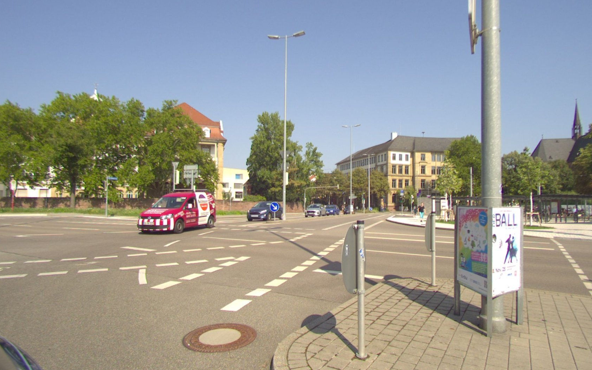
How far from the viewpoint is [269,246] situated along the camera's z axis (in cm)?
1107

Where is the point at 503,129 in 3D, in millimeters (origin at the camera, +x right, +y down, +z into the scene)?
(2136, -552, 3553)

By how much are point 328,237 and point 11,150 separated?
5748 centimetres

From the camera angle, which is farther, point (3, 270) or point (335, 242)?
point (335, 242)

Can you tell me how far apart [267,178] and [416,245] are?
6929 cm

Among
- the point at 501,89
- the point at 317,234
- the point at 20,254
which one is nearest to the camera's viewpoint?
the point at 501,89

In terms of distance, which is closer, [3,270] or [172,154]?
[3,270]

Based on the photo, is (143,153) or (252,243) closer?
(252,243)

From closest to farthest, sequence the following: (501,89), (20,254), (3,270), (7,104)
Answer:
(501,89), (3,270), (20,254), (7,104)

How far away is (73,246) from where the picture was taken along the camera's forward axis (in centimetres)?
1120

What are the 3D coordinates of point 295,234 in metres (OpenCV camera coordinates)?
(-0.03, 2.04, 14.70)

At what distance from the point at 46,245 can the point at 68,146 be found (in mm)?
33144

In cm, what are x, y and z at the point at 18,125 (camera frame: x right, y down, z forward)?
(-4210, -870, 5431)

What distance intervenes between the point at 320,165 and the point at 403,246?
6732 cm

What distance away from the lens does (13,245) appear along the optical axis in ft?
38.7

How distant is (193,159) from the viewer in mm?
59164

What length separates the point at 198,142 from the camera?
6238 cm

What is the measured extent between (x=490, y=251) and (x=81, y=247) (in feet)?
40.6

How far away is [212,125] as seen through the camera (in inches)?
3071

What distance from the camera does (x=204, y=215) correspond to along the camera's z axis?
54.9ft

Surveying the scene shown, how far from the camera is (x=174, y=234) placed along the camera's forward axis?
1510 cm

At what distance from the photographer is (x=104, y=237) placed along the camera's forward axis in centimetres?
1374

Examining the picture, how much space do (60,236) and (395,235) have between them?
1377 centimetres
